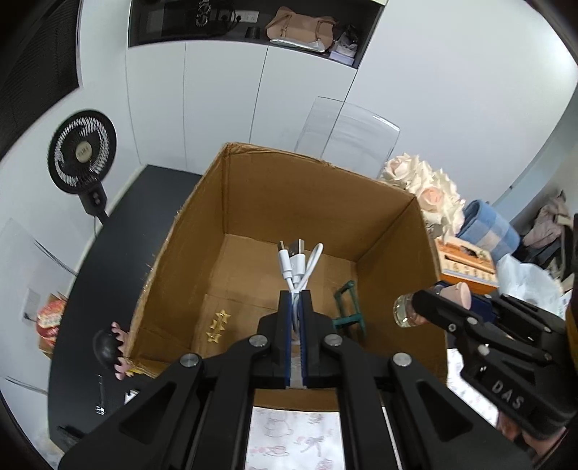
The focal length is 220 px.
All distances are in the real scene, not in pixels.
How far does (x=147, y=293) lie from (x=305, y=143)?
0.95 meters

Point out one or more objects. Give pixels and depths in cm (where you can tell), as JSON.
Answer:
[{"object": "gold star hair clip", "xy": [218, 326], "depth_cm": 32.3}, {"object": "coiled white USB cable", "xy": [297, 266]}, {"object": "open cardboard box", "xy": [253, 195], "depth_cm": 33.7}, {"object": "green clip", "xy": [349, 307]}]

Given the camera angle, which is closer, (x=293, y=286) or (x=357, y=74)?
(x=293, y=286)

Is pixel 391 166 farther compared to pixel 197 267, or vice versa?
pixel 391 166

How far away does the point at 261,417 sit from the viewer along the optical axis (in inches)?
10.55

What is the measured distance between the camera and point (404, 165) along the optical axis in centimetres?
36.1

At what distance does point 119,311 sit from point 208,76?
1105 mm

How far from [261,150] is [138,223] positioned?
1.109 feet

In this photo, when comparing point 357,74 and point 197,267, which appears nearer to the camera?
point 197,267

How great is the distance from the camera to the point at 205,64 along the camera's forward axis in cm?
78.1

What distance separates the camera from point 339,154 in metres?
1.15

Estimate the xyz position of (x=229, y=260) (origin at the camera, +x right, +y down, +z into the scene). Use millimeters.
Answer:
(-120, 41, 398)

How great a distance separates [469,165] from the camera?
105.8cm

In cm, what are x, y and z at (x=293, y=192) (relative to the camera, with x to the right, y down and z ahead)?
(-0.1, -6.8, 32.5)

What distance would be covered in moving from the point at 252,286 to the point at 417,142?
1200mm

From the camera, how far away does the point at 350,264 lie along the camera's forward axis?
0.46 metres

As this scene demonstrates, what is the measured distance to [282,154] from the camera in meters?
0.27

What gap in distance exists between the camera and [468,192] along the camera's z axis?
1236 millimetres
